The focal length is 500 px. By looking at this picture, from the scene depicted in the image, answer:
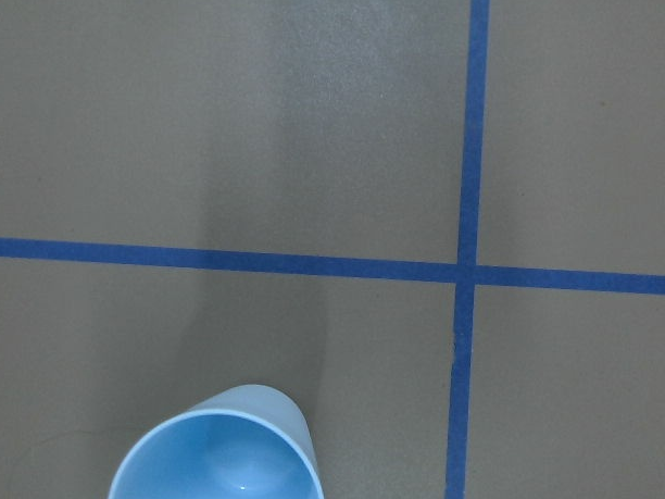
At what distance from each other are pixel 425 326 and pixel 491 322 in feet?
0.114

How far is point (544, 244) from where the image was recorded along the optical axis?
0.858ft

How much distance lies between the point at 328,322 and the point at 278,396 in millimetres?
44

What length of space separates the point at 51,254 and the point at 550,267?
260 mm

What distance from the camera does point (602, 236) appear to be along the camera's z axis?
26.1cm

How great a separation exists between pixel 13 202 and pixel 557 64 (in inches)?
11.62

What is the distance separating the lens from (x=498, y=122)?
262 millimetres

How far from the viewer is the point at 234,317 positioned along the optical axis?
0.261 metres

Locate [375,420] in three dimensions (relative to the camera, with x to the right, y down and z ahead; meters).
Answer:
(0.022, 0.088, 0.260)

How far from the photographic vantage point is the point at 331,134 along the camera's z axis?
263 mm

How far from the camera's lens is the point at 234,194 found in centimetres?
26.2

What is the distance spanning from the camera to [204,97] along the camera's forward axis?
26.3 cm

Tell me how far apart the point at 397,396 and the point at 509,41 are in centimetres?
19.5

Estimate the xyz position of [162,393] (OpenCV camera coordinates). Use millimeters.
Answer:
(-88, 74, 261)

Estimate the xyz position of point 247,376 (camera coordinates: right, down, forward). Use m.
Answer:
(-0.044, 0.066, 0.261)

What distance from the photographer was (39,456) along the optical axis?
0.853ft

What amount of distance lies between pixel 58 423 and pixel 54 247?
9.1 cm

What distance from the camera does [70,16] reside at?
0.868 feet
